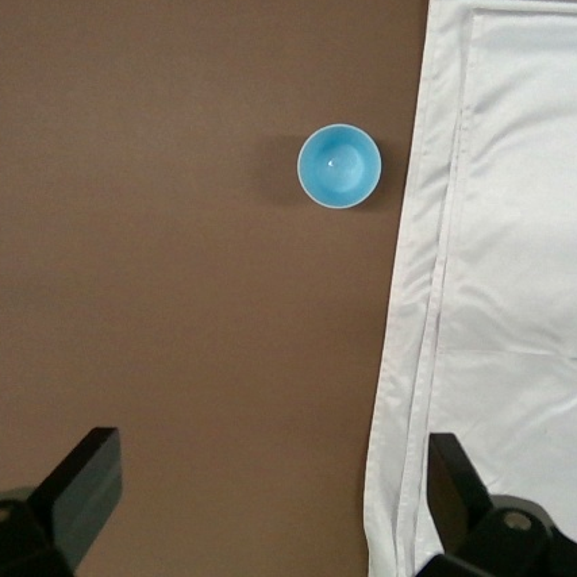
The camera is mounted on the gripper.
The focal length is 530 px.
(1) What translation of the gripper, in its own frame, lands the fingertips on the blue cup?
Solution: 4.2 cm right, then 13.3 cm up, then 40.9 cm forward
